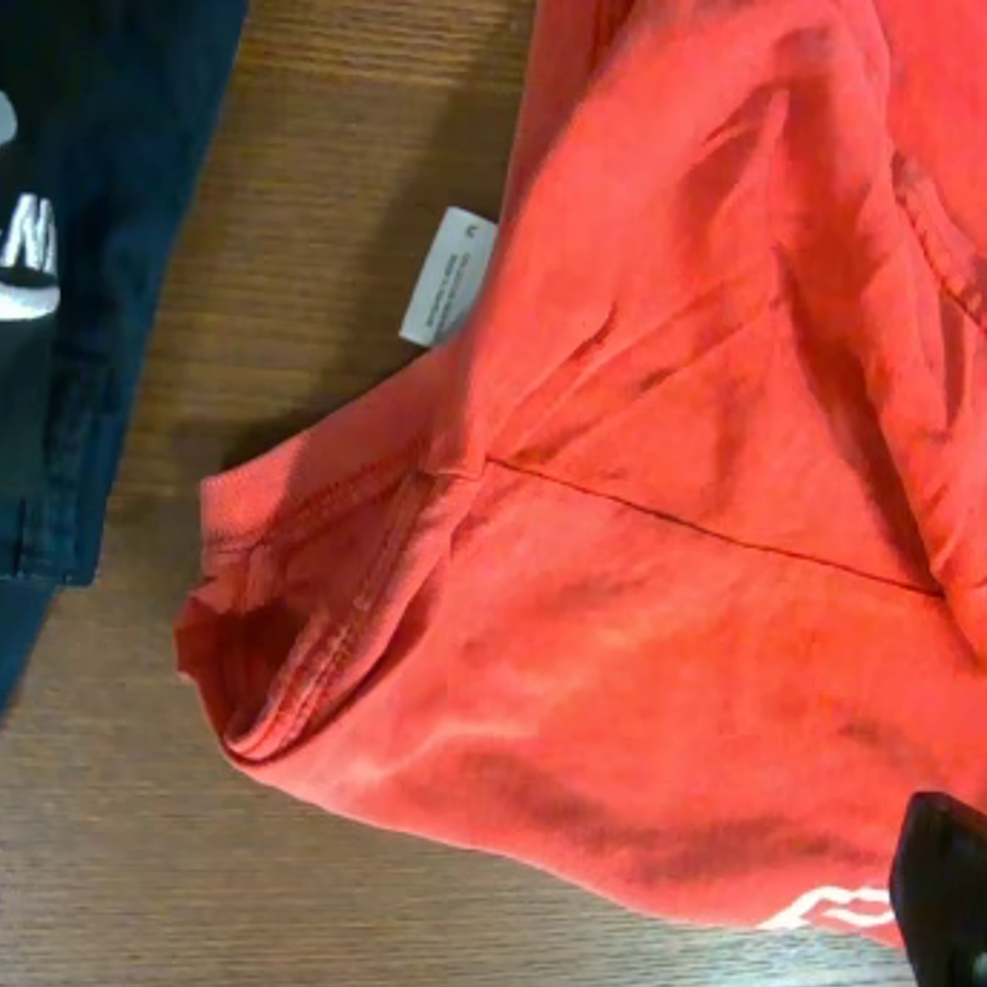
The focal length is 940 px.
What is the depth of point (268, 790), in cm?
24.4
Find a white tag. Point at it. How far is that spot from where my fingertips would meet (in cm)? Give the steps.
Where the fingertips would meet: at (439, 846), depth ≈ 9.5 cm
White tag: at (451, 282), depth ≈ 22.5 cm
Ahead = object depth − fingertip depth = 22.5 − 9.5 = 13.0 cm
Right of the fingertips ≈ 0.2 cm
Down from the fingertips ≈ -9.0 cm
Distance = √(ahead² + right² + down²) = √(13.0² + 0.2² + (-9.0)²) = 15.8 cm
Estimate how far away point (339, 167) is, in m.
0.219
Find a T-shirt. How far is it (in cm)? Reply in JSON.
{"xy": [844, 512], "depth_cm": 23.2}
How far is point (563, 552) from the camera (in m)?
0.228
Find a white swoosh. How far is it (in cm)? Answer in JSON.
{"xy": [4, 302], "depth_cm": 17.6}
